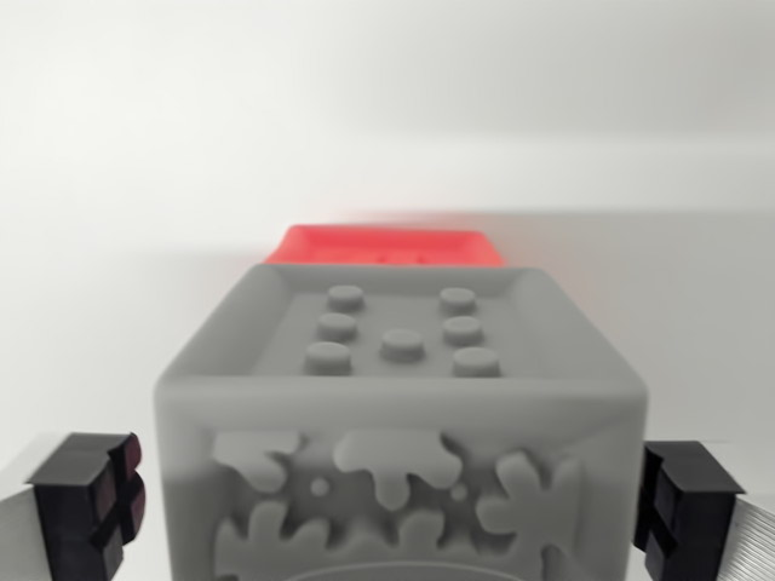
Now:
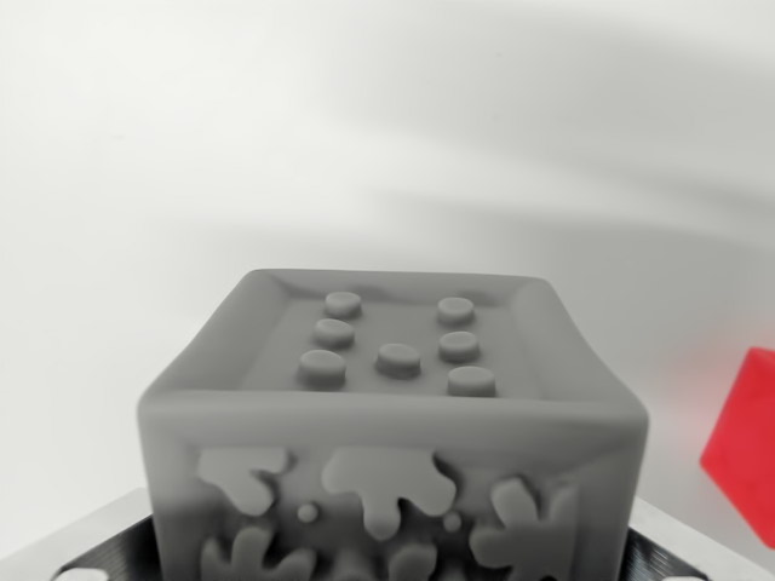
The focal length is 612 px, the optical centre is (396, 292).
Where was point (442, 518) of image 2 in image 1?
moved
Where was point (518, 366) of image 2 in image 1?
moved
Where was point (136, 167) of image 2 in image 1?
out of view
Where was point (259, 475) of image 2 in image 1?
moved
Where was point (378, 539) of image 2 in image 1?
moved
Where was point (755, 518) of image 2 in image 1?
hidden
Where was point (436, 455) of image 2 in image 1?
moved
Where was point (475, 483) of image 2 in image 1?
moved
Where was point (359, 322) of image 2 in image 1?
moved
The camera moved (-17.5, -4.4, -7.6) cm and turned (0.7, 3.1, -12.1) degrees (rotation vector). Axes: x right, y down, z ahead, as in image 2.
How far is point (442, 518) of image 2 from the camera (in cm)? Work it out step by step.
Match in image 1: it moved, so can't triangulate
Depth by eye ≈ 7.4 cm
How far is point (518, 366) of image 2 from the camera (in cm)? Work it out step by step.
Match in image 1: it moved, so can't triangulate
Depth by eye ≈ 8.4 cm
